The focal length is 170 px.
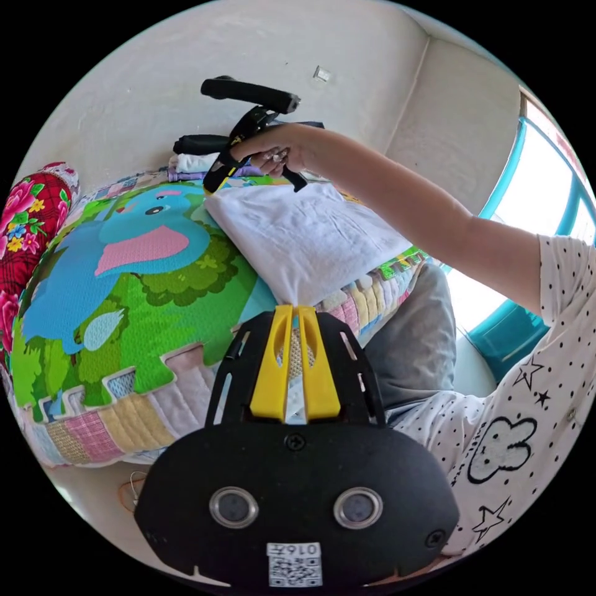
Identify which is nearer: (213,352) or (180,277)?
(213,352)

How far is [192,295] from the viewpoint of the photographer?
0.197 meters

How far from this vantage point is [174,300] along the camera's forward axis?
18.4 cm

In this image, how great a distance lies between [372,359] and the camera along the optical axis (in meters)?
0.510

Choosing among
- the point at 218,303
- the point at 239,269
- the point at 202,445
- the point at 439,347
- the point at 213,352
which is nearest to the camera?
the point at 202,445

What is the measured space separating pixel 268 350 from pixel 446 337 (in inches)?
20.87

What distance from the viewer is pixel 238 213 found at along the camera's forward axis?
0.296 meters

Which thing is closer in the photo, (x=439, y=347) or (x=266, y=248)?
(x=266, y=248)

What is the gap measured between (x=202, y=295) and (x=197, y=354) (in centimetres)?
7.4

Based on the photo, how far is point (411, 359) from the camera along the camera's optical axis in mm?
412

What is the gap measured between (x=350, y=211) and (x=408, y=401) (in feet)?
1.781

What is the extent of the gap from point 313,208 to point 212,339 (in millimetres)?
353

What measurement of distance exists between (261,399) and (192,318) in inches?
6.40

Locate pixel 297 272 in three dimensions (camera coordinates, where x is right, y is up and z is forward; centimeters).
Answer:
(-0.6, 4.3, 24.6)

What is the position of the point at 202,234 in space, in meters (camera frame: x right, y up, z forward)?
(-0.181, 0.126, 0.276)

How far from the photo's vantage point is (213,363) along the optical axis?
163 mm

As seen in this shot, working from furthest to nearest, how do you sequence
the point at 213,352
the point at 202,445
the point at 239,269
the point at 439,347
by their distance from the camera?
the point at 439,347 → the point at 239,269 → the point at 213,352 → the point at 202,445

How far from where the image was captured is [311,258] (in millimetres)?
273

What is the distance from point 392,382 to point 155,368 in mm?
526

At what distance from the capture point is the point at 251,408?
0.060 meters

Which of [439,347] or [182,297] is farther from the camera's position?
[439,347]

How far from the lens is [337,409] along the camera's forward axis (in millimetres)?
60

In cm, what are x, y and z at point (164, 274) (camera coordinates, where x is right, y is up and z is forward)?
(-19.5, 4.0, 20.1)
